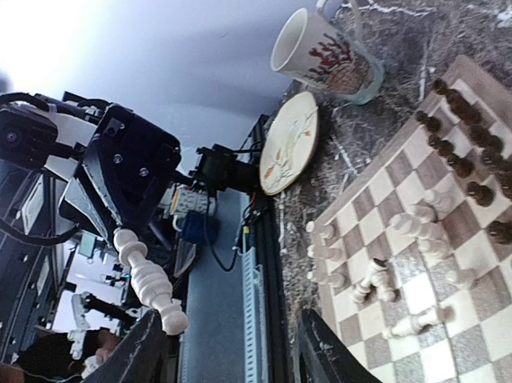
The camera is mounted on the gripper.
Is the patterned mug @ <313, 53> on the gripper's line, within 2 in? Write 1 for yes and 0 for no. 0
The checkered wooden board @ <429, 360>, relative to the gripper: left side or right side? Right.
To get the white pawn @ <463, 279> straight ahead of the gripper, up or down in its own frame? Down.
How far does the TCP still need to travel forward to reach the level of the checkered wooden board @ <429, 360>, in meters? Roughly 0.027 m.
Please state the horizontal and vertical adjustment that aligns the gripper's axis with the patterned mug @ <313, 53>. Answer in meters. 0.100 m right; 0.065 m up.
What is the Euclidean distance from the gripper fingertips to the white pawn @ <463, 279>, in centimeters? Roughly 18.8 cm.
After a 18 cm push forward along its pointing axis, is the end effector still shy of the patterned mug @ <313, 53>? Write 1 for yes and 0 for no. 1
